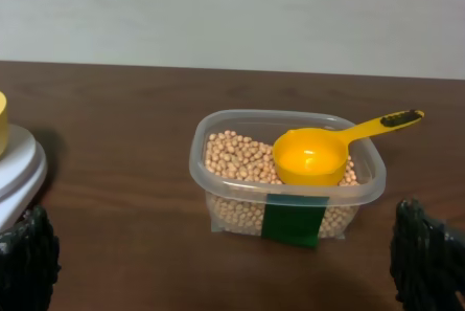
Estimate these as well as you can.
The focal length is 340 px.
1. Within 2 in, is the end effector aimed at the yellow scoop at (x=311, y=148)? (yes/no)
no
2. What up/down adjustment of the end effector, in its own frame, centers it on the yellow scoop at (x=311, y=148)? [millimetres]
down by 76 mm
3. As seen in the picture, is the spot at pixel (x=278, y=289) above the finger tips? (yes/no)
no
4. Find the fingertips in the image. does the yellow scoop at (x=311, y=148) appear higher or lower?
higher
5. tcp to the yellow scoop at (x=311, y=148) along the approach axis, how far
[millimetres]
194 mm
